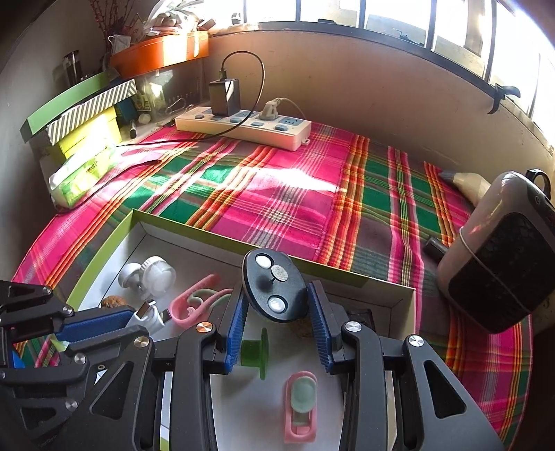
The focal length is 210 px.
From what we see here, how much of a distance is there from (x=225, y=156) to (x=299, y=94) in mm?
264

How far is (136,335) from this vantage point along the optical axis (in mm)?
90

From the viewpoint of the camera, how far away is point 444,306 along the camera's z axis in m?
0.143

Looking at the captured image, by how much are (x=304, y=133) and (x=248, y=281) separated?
0.270 m

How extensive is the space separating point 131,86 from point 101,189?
251 mm

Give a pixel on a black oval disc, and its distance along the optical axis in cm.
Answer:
(273, 286), 11.0 cm

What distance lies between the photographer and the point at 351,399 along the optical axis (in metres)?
0.047

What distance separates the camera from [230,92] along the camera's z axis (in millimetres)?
295

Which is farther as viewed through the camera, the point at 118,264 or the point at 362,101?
the point at 362,101

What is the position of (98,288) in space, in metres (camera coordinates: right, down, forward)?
(-0.153, 0.048, 0.133)

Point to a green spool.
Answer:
[255,351]

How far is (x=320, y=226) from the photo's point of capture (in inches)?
7.86

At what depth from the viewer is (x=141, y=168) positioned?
26.6 cm

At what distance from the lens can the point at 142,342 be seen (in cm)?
6.3

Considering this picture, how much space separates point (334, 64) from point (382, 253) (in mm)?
386

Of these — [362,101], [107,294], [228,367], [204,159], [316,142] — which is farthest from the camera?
[362,101]

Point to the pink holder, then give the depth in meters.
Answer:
(301,402), 0.089 meters

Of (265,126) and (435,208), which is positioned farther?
(265,126)

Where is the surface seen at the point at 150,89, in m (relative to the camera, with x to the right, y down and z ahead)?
(-0.288, -0.328, 0.342)

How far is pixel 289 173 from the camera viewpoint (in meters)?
0.250
